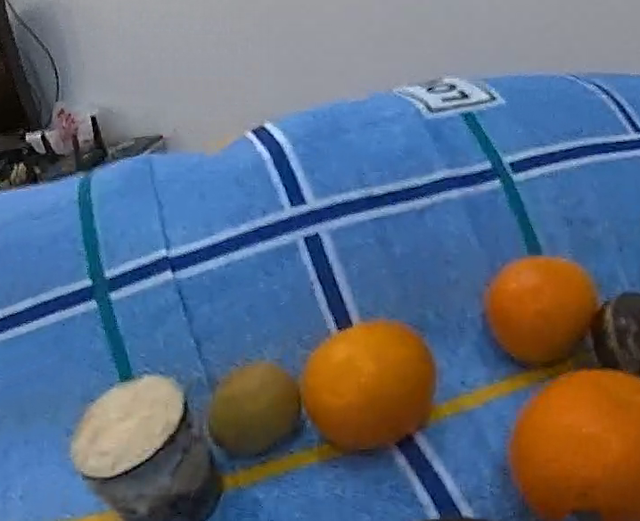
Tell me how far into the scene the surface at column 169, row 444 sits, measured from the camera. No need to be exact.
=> 5 inches.
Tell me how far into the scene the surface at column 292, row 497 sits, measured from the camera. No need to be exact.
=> 6 inches.
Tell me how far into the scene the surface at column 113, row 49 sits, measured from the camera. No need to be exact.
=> 53 inches.
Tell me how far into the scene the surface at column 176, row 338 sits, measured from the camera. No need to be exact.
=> 7 inches.
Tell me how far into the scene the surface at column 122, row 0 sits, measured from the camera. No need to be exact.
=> 49 inches.
